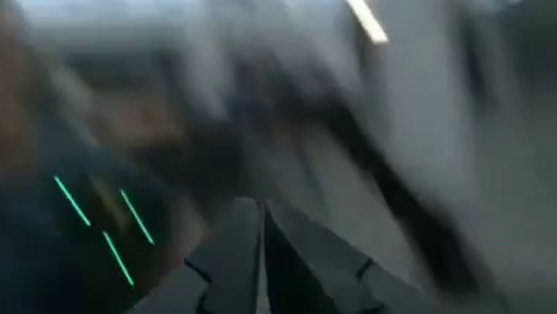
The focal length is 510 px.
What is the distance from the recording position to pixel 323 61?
22.79 inches

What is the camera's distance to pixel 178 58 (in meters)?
0.518

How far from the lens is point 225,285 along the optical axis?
0.222 ft

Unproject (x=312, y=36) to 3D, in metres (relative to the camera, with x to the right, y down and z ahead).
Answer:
(0.037, -0.135, 0.574)

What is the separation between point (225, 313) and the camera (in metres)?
0.061

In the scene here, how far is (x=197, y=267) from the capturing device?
7.2 cm

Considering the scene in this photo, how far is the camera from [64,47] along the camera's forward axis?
47.2 centimetres

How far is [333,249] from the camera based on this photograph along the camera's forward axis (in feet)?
0.266

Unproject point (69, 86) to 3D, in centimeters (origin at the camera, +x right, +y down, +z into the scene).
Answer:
(-20.6, -6.9, 47.3)

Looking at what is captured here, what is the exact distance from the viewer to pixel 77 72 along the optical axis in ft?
1.563

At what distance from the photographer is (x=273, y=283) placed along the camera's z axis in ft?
0.294

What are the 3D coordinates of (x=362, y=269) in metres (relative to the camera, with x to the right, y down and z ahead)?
(0.012, 0.016, 0.075)
